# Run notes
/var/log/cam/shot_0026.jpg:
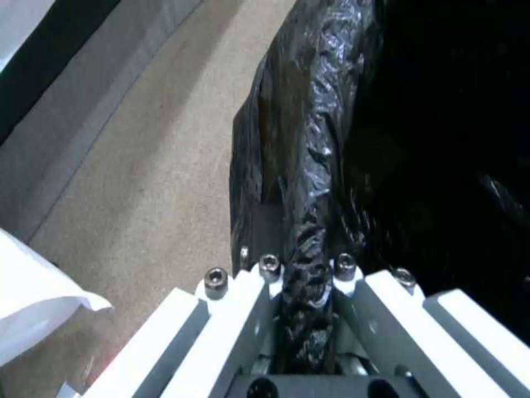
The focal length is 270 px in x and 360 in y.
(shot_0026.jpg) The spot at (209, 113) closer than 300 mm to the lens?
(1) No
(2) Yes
(1)
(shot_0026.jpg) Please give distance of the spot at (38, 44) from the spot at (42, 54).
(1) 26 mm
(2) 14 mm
(2)
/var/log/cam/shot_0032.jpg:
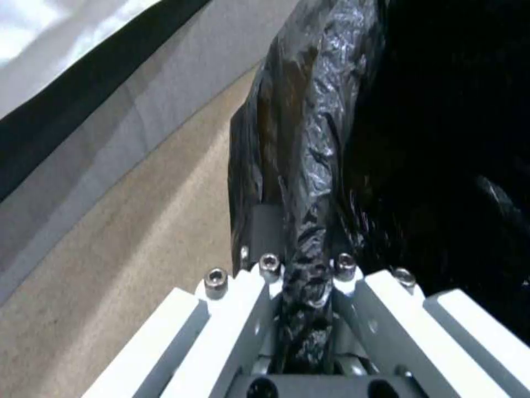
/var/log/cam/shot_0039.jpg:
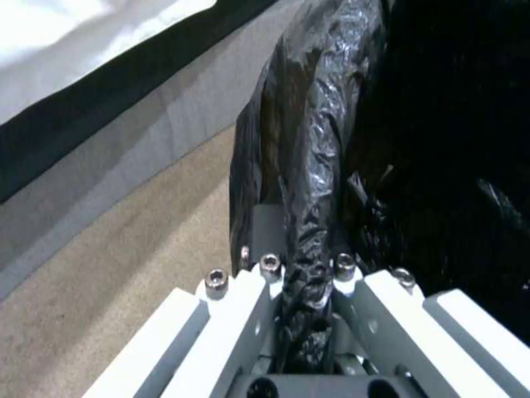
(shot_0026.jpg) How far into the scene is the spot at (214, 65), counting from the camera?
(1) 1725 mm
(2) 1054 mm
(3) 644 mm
(3)
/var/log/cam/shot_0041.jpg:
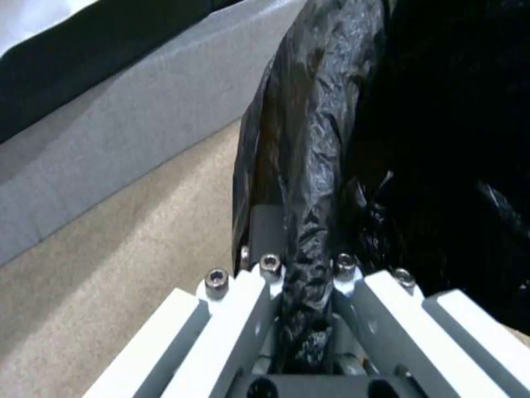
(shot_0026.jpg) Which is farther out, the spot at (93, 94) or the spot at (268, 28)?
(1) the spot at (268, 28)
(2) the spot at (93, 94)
(1)
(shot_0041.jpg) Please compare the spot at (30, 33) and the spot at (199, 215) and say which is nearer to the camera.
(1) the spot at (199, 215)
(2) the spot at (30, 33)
(2)
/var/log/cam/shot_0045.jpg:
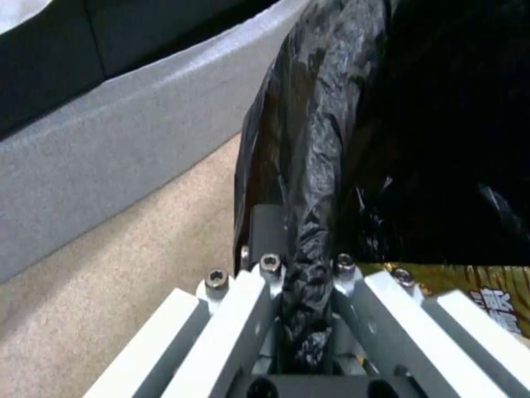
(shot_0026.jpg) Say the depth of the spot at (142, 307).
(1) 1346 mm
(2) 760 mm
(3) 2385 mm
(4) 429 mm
(4)
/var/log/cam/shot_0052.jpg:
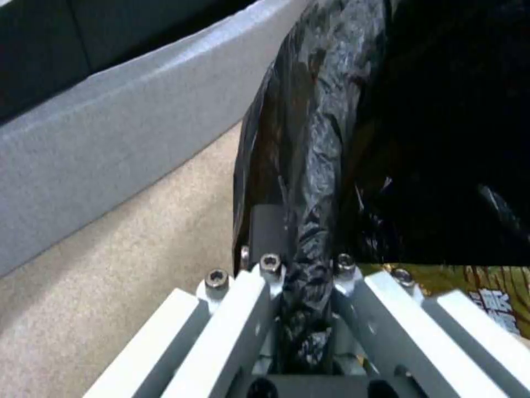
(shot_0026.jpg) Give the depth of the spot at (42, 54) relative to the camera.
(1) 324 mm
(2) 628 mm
(1)
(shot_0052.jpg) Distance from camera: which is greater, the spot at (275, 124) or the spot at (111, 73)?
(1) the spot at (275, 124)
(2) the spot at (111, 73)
(2)
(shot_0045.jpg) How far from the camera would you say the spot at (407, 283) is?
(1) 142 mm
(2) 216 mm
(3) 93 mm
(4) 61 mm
(3)
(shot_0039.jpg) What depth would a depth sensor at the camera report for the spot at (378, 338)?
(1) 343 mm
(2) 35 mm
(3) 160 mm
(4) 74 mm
(4)
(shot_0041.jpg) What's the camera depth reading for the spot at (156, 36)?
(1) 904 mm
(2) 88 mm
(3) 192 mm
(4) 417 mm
(4)
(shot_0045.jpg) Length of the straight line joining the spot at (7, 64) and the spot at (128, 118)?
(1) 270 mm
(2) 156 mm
(2)
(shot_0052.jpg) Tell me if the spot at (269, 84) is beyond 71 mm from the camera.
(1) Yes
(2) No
(1)
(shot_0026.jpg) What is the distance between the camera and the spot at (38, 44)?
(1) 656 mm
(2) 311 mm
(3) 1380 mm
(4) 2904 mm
(2)
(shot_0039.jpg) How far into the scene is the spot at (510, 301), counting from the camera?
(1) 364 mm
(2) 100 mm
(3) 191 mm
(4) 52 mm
(3)
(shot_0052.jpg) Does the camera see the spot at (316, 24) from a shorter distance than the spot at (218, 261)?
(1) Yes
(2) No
(1)
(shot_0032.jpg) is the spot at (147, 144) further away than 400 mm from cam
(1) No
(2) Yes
(2)
